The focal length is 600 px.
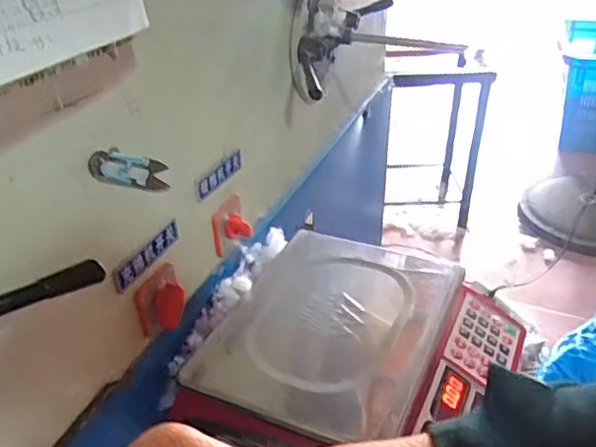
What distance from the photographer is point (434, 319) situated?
69.2cm

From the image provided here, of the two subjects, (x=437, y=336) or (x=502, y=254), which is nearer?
(x=437, y=336)

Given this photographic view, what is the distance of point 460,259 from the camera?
1.673 meters

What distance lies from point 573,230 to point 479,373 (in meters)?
1.200

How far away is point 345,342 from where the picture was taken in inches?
25.25

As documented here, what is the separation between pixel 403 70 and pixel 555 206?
631 mm

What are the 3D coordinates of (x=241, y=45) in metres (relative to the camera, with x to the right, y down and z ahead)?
(-0.069, -0.219, 0.739)

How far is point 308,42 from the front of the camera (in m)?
0.795

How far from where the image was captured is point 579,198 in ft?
5.873

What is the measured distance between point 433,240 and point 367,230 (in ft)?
0.898

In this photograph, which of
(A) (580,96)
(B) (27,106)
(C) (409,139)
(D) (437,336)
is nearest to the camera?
(B) (27,106)

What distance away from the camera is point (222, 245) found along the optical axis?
0.726m

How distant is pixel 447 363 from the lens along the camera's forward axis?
651 millimetres

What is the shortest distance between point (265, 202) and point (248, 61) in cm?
19.8

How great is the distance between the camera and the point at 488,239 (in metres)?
1.689

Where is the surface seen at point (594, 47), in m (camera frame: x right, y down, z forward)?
(1.157, -0.686, 2.346)

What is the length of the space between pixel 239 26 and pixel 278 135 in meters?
0.189

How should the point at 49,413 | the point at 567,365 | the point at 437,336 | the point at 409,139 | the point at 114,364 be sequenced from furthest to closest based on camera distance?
the point at 409,139 → the point at 567,365 → the point at 437,336 → the point at 114,364 → the point at 49,413

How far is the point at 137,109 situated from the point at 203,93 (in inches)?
5.30

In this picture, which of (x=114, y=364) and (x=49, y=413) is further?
(x=114, y=364)

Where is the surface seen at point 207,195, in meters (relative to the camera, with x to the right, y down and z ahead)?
(-0.103, -0.032, 0.683)

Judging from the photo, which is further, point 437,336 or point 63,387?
point 437,336

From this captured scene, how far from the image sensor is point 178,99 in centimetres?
60.5
